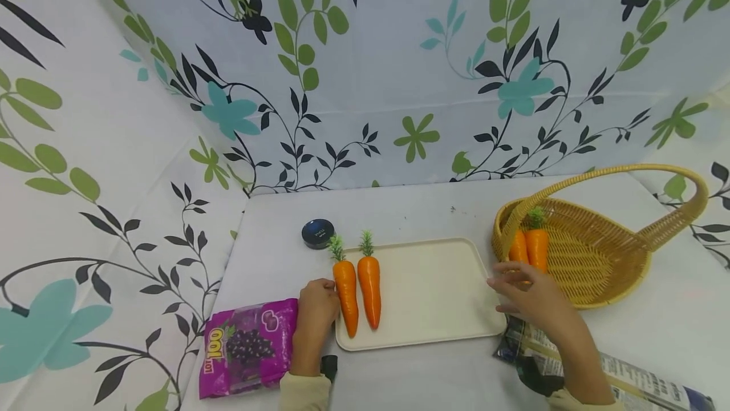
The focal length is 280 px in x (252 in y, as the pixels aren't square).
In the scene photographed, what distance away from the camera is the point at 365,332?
1.609 ft

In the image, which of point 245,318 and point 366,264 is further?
point 366,264

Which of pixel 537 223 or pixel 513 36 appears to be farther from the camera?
pixel 537 223

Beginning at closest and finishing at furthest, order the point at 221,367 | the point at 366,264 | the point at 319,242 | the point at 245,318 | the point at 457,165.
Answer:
the point at 221,367, the point at 245,318, the point at 366,264, the point at 319,242, the point at 457,165

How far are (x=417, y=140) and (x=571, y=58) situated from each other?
12.20 inches

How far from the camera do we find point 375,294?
1.701ft

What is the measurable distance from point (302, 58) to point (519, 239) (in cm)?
54.8

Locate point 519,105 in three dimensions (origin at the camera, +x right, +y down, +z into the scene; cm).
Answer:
(30.8, -22.7, 56.7)

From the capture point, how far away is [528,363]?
0.368 metres

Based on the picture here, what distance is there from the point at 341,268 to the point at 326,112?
1.117ft

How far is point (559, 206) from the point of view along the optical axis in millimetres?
582

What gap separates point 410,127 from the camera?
58.1 centimetres

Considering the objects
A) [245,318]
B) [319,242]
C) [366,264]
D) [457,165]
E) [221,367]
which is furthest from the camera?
[457,165]

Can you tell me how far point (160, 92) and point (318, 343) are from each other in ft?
1.679

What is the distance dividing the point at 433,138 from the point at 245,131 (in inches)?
15.90

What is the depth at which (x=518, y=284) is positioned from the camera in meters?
0.454

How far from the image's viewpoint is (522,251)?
0.544 metres

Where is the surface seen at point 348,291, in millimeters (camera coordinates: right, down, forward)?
(-40, 181, 518)

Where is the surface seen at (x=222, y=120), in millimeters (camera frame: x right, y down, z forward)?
(-289, -185, 540)

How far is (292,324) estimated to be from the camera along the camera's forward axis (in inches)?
17.78

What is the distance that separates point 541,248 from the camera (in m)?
0.543

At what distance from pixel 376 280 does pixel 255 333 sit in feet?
0.743

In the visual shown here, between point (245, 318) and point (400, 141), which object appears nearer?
point (245, 318)
